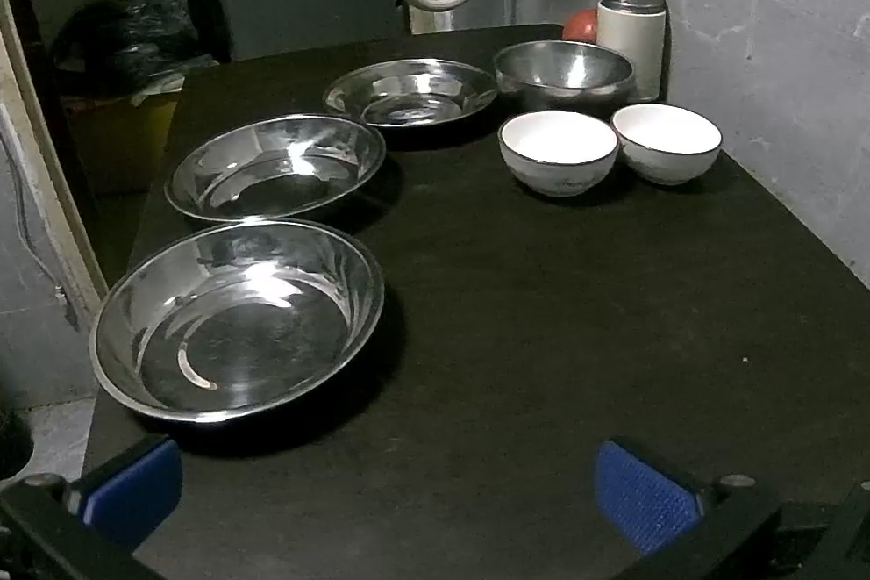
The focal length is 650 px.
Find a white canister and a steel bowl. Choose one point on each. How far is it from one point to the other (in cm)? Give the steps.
White canister: at (631, 25), depth: about 51.8 cm
Steel bowl: at (241, 314), depth: about 37.7 cm
Offset across the image: about 39.5 cm
Depth offset = 51.8 - 37.7 = 14.1 cm
Distance = sqrt(offset across the image^2 + depth offset^2) = sqrt(39.5^2 + 14.1^2) = 41.9 cm
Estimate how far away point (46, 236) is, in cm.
110.2
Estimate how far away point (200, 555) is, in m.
0.259
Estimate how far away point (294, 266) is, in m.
0.392
